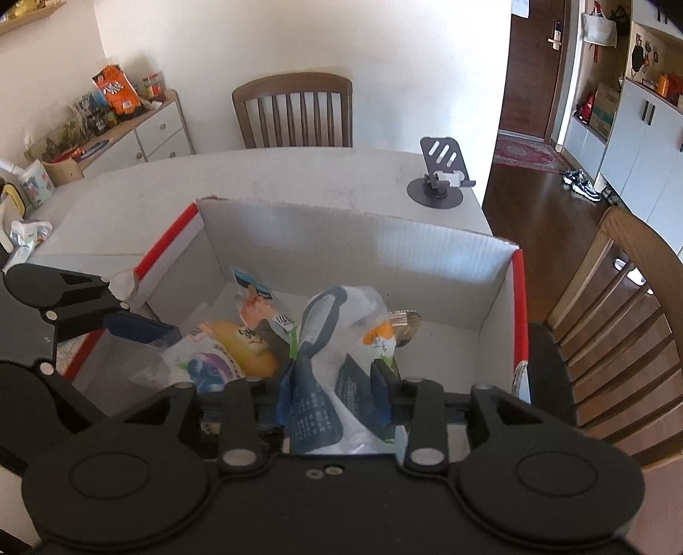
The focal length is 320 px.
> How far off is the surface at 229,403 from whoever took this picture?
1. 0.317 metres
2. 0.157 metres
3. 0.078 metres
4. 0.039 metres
3.
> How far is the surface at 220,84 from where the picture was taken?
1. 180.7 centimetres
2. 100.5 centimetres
2.
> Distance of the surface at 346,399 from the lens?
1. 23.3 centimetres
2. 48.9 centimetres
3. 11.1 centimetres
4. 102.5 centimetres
3.
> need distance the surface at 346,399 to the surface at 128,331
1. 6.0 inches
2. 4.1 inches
1.
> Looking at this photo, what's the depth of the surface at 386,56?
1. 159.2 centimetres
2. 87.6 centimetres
2.
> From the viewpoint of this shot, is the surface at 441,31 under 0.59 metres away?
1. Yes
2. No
2.
